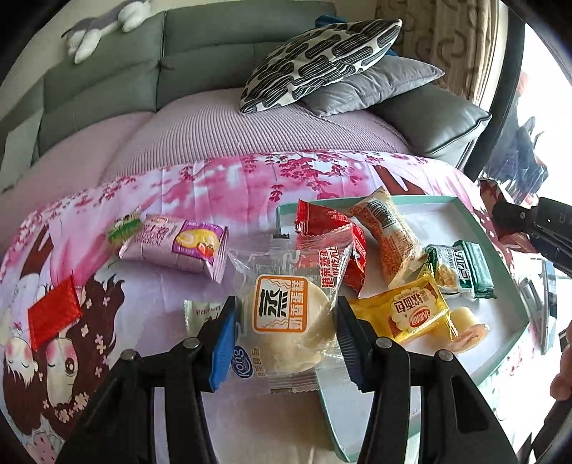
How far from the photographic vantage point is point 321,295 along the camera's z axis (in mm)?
106

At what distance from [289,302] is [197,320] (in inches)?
3.78

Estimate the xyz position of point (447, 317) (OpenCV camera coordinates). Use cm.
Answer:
(13.9, 6.2, 14.3)

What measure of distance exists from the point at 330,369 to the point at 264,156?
1.017ft

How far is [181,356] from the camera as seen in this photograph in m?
0.068

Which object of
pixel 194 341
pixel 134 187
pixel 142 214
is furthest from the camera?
pixel 134 187

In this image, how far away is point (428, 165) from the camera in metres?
0.369

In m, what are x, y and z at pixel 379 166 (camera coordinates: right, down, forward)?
(0.161, -0.134, 0.331)

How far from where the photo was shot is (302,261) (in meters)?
0.114

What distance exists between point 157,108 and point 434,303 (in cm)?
102.4

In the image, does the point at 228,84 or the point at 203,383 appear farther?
the point at 228,84

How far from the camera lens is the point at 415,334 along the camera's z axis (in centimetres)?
12.8

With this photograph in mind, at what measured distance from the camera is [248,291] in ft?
0.352

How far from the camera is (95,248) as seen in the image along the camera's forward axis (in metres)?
0.203

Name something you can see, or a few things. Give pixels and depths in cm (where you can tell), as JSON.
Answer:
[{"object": "pink cartoon-print cloth", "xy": [214, 192], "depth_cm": 26.7}, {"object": "clear-wrapped steamed cake", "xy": [286, 314]}]

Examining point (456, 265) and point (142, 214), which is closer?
point (456, 265)

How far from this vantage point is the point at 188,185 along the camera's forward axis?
276mm

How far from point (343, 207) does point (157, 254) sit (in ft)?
0.637
